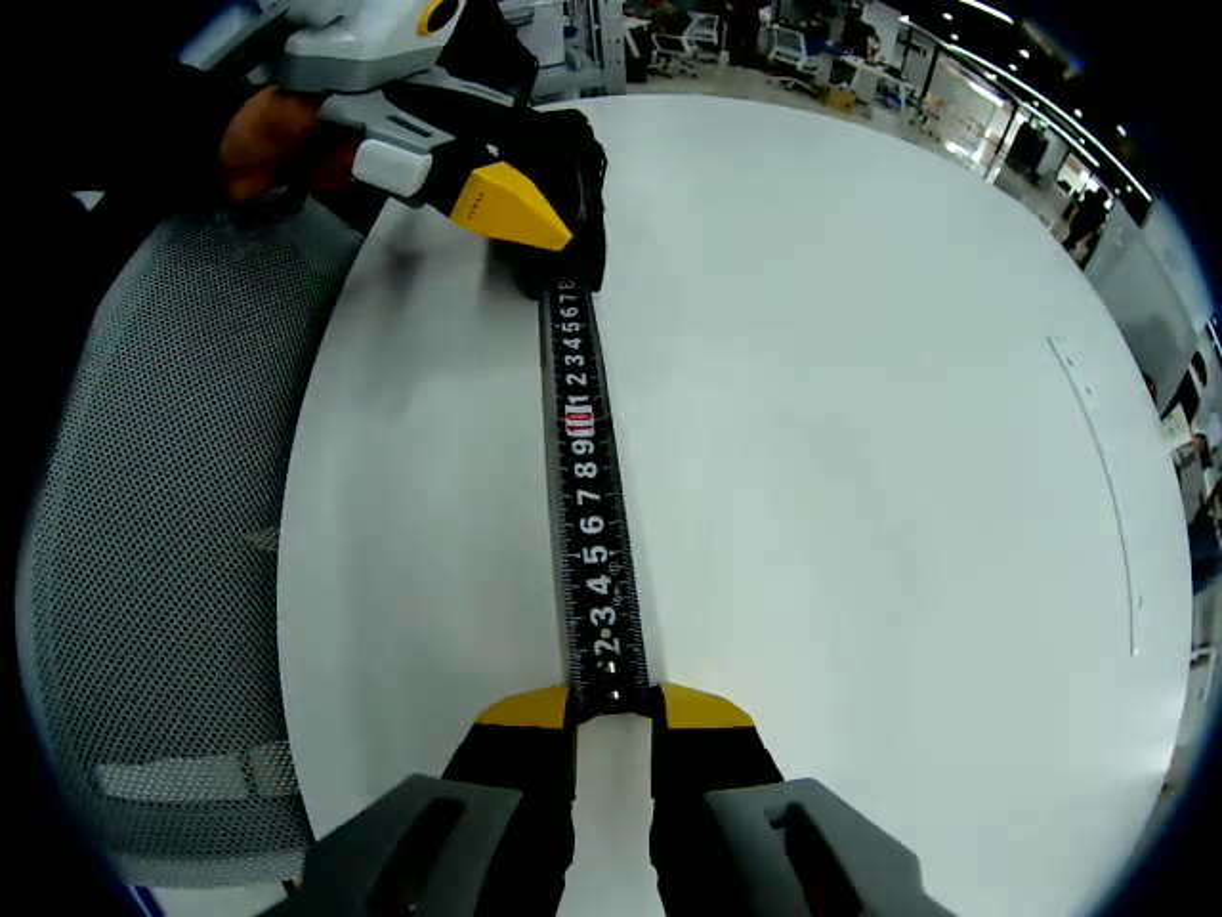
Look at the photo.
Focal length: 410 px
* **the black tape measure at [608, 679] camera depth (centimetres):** 10.7
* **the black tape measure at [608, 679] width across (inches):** 0.9
